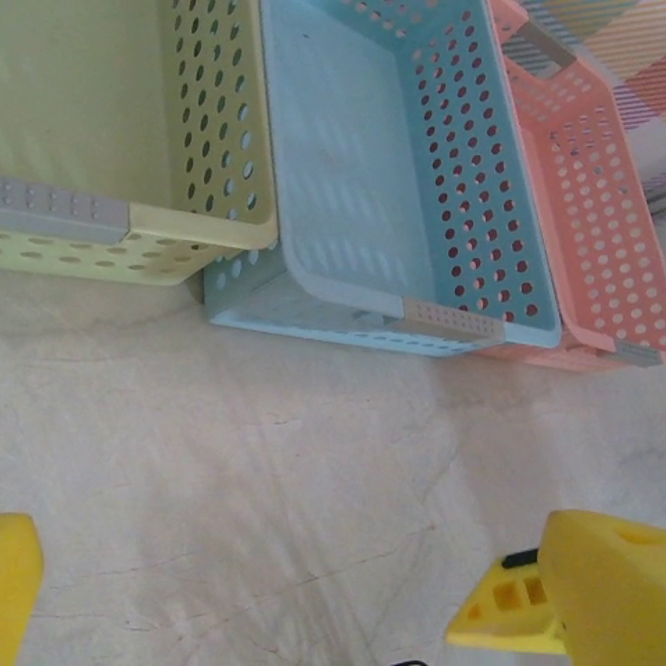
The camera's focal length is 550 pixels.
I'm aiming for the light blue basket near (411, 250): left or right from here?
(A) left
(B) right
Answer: B
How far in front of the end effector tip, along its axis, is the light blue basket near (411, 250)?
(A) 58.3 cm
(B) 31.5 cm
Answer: B
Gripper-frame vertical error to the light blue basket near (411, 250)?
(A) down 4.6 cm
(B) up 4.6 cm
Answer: A
